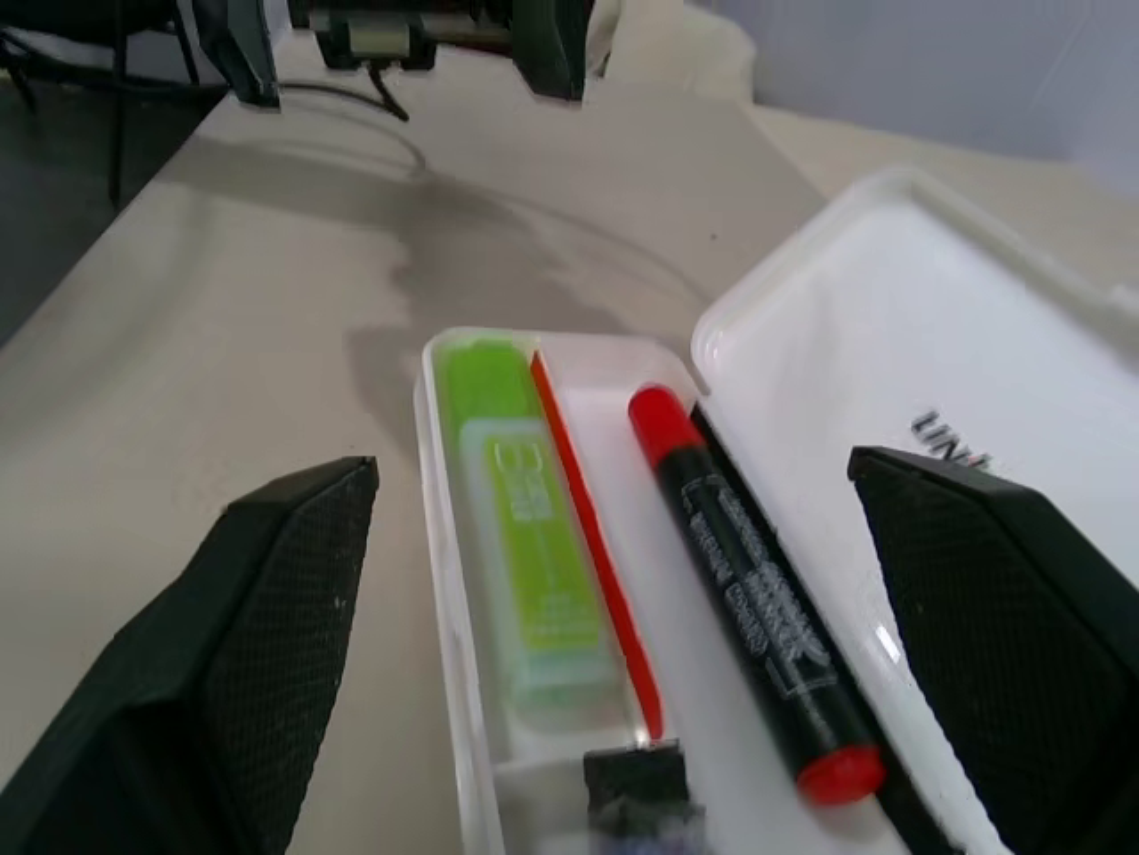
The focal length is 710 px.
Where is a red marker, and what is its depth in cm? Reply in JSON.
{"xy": [757, 595], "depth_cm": 16.5}
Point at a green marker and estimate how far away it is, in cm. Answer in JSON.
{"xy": [552, 633], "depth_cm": 14.9}
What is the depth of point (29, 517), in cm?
16.4
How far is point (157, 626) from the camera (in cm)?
6.1
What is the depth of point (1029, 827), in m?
0.065
